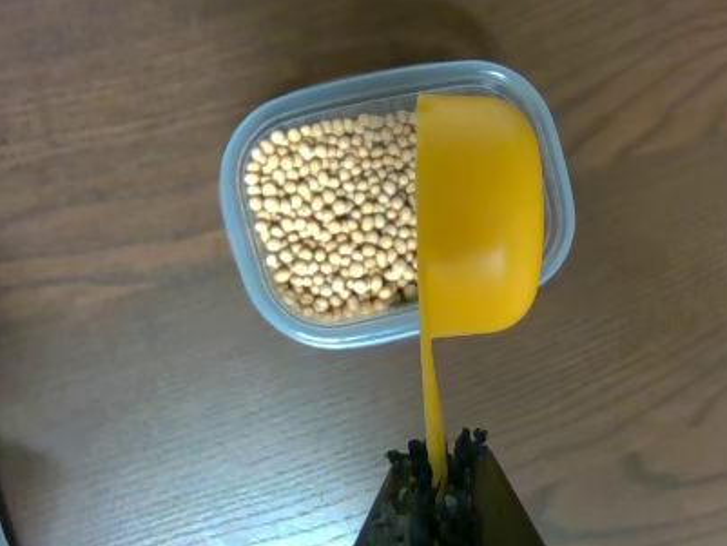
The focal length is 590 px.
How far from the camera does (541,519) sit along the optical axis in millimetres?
347

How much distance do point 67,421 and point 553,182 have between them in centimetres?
28.0

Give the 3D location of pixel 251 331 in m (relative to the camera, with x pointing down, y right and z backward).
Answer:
(0.032, -0.061, -0.335)

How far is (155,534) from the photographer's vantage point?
32.6cm

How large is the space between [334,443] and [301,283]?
10.9 centimetres

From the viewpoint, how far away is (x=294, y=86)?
341 millimetres

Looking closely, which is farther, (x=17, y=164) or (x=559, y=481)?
(x=559, y=481)

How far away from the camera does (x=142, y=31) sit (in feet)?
1.098

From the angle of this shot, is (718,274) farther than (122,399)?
Yes

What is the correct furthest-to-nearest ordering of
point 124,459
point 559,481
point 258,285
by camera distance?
point 559,481 → point 124,459 → point 258,285

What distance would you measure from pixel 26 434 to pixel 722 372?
1.356 ft

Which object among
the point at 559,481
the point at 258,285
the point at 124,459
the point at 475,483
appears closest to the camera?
the point at 475,483

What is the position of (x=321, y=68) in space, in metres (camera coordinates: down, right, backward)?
(-0.117, -0.023, -0.343)

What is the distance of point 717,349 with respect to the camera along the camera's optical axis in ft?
1.188

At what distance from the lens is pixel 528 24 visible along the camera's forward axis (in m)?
0.357

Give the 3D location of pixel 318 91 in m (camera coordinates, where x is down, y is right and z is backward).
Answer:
(-0.081, -0.019, -0.271)

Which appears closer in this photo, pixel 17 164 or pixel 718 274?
pixel 17 164

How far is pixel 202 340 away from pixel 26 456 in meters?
0.105

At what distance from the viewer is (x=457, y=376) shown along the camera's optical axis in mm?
346

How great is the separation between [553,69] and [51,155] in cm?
28.9

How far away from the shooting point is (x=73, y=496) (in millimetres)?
323

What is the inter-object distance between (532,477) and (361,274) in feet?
0.574

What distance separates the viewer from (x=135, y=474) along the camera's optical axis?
1.072ft
